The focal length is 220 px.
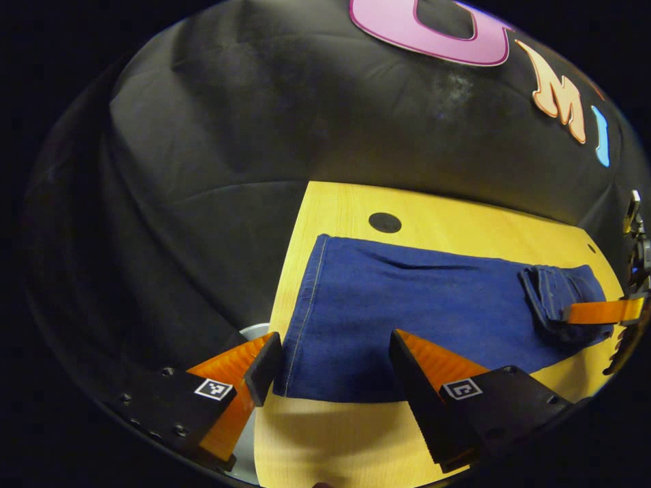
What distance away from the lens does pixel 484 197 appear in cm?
38.8

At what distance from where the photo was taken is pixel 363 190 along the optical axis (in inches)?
15.90

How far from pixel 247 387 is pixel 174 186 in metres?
0.434

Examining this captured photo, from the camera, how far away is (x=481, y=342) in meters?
0.165

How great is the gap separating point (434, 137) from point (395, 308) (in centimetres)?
33.1

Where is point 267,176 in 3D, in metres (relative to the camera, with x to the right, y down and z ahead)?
(-0.112, -0.147, 0.393)

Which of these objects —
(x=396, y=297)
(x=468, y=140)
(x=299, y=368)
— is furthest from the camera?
(x=468, y=140)

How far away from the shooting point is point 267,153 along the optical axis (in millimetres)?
358

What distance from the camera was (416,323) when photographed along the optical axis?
191mm

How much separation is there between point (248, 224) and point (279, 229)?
0.220 ft

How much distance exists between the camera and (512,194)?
0.362m

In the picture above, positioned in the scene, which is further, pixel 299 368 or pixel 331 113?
pixel 331 113

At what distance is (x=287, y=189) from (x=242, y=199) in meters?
0.093

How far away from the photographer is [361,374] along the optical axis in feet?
0.489

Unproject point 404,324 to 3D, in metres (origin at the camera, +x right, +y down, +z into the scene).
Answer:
(0.077, 0.091, 0.191)

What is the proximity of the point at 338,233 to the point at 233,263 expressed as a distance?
31.2 cm

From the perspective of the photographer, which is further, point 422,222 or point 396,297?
point 422,222

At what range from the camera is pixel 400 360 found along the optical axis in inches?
4.47

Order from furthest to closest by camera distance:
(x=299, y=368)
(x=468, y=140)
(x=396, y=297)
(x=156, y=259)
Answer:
1. (x=156, y=259)
2. (x=468, y=140)
3. (x=396, y=297)
4. (x=299, y=368)

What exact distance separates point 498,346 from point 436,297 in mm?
106

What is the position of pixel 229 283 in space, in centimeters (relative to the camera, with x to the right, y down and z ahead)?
(-25.5, 11.7, 52.7)

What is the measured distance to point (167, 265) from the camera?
41.0 centimetres
